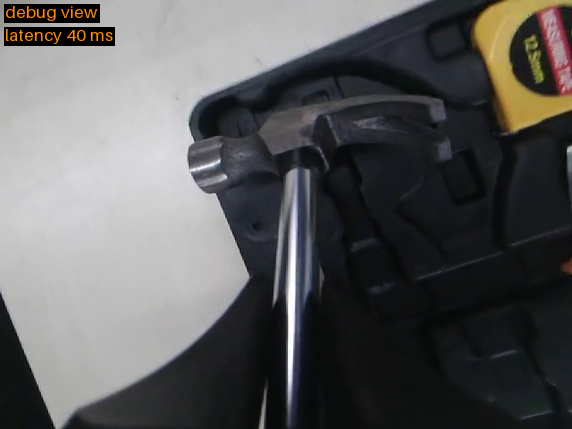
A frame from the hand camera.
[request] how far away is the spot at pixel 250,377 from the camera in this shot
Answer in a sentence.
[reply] Seen from the camera, the spot at pixel 250,377 lies at a depth of 0.073 m.
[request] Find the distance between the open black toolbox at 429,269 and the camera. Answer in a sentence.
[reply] The estimated depth of the open black toolbox at 429,269 from the camera is 0.227 m.
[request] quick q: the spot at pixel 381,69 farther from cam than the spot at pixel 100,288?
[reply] No.
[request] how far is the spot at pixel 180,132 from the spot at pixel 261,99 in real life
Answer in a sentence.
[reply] The distance separating the spot at pixel 261,99 and the spot at pixel 180,132 is roughly 0.052 m.
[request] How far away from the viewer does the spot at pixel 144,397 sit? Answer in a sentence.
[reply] The range from the camera to the spot at pixel 144,397 is 0.061 m.
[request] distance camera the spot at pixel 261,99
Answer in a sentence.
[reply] The spot at pixel 261,99 appears at a camera distance of 0.222 m.
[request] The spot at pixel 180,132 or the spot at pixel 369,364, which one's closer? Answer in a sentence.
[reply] Of the two, the spot at pixel 369,364 and the spot at pixel 180,132, the one nearest the camera is the spot at pixel 369,364.
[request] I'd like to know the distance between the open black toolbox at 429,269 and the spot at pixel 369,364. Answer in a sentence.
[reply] The direct distance between the open black toolbox at 429,269 and the spot at pixel 369,364 works out to 0.163 m.
